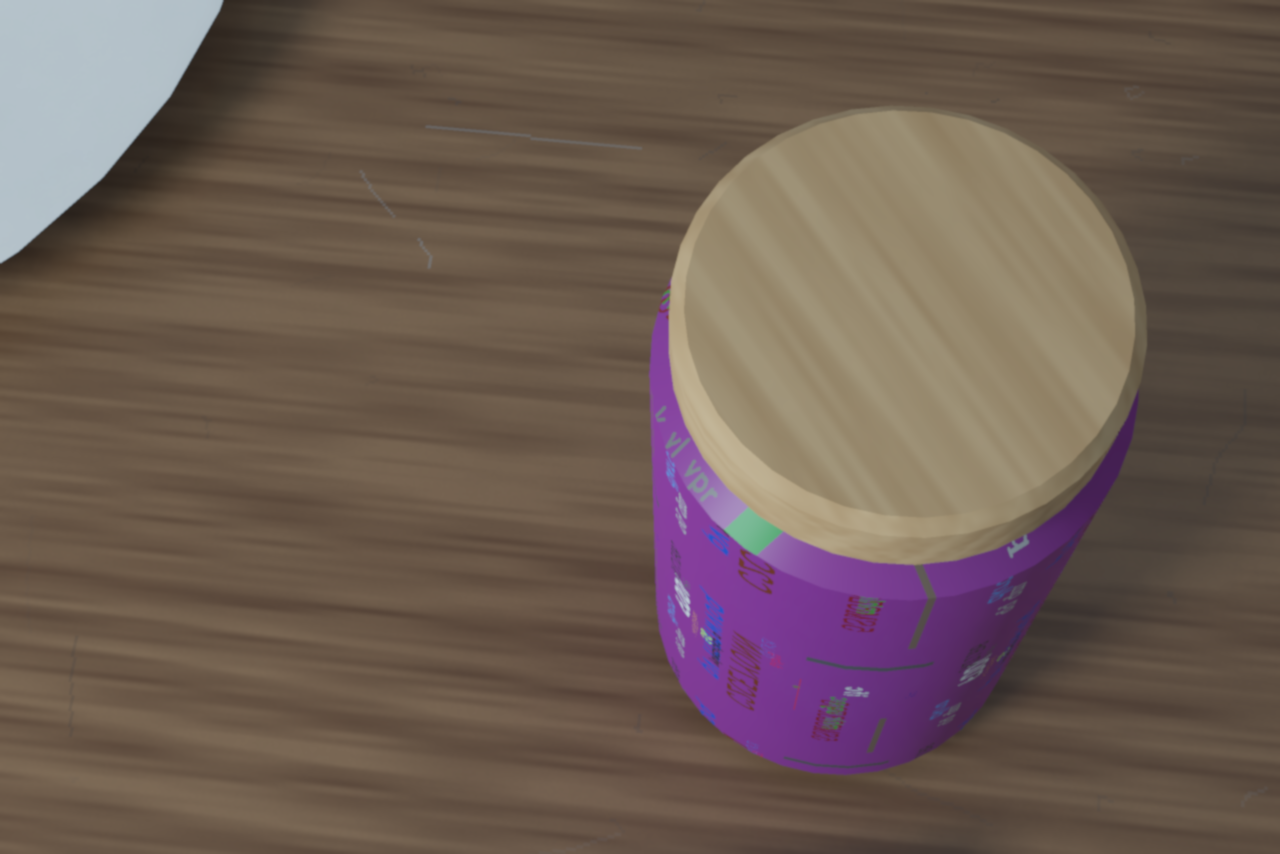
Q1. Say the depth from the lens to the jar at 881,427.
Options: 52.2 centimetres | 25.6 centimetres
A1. 25.6 centimetres

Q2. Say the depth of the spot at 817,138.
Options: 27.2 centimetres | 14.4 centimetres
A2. 27.2 centimetres

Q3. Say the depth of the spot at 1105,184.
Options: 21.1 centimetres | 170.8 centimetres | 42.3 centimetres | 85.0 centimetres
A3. 42.3 centimetres

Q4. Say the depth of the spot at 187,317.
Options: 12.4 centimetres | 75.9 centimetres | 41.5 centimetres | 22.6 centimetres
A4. 41.5 centimetres

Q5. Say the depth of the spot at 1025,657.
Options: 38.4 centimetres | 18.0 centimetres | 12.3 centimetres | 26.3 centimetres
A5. 38.4 centimetres

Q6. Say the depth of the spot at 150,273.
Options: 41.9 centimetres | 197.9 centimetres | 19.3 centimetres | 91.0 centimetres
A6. 41.9 centimetres

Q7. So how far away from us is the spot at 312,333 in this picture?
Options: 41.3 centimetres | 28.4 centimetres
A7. 41.3 centimetres

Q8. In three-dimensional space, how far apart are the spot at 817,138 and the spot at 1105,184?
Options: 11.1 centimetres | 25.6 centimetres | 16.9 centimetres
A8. 16.9 centimetres

